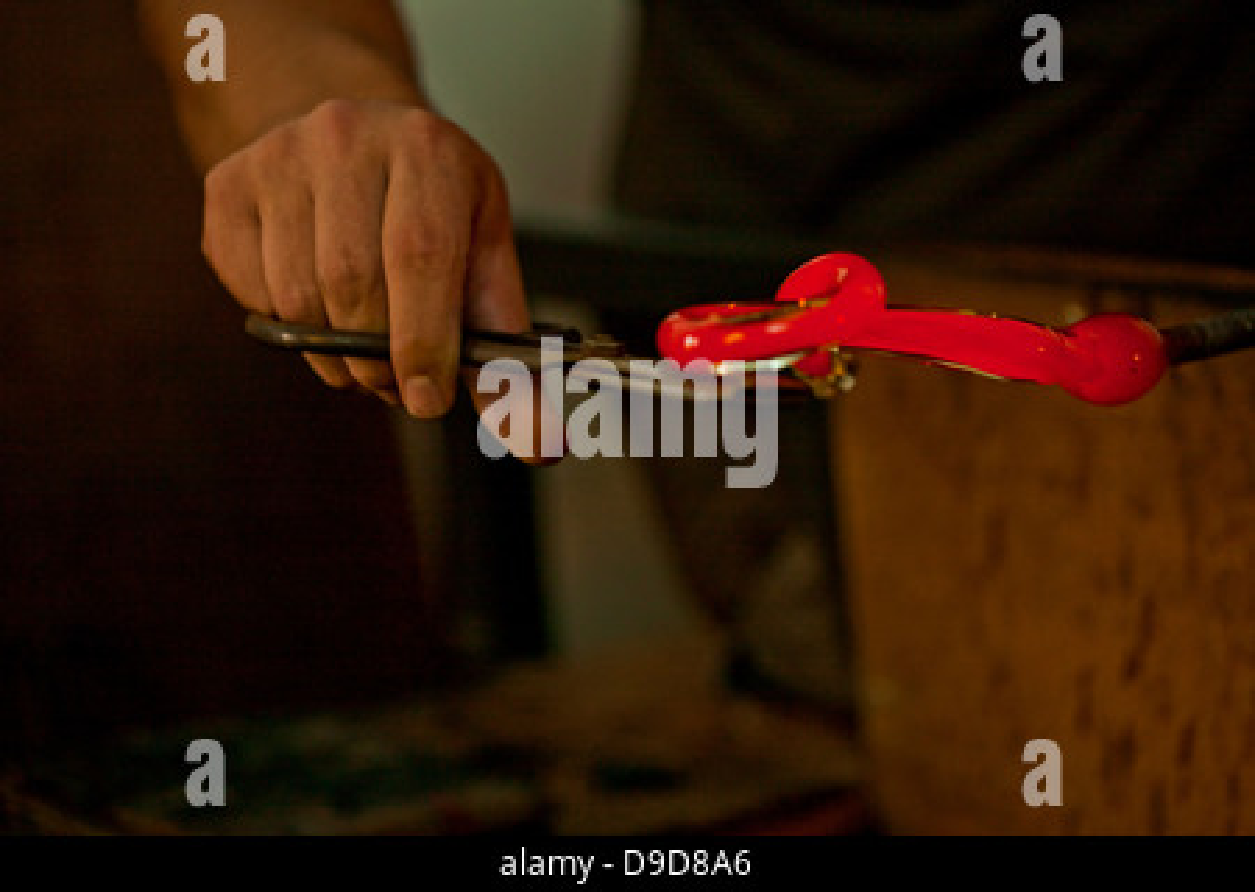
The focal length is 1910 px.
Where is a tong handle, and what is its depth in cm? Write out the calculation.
Pixel: (380, 344)
Opposite edges: (246, 330), (581, 349)
Apparent span = sqrt((581 - 246)^2 + (349 - 330)^2) = 336 px
Actual span ≈ 13.3 cm
Depth = focal length * actual span / apparent span = 1910 * 13.3 / 336 = 75.6 cm
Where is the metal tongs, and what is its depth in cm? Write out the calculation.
Pixel: (553, 358)
Opposite edges: (246, 330), (810, 391)
Apparent span = sqrt((810 - 246)^2 + (391 - 330)^2) = 567 px
Actual span ≈ 21.5 cm
Depth = focal length * actual span / apparent span = 1910 * 21.5 / 567 = 72.4 cm
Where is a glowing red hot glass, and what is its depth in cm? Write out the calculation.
Pixel: (916, 333)
Opposite edges: (670, 316), (1167, 360)
Apparent span = sqrt((1167 - 670)^2 + (360 - 316)^2) = 499 px
Actual span ≈ 17.5 cm
Depth = focal length * actual span / apparent span = 1910 * 17.5 / 499 = 67.0 cm
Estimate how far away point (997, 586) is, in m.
1.012
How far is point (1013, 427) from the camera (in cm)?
98.8
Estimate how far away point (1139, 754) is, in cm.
92.1
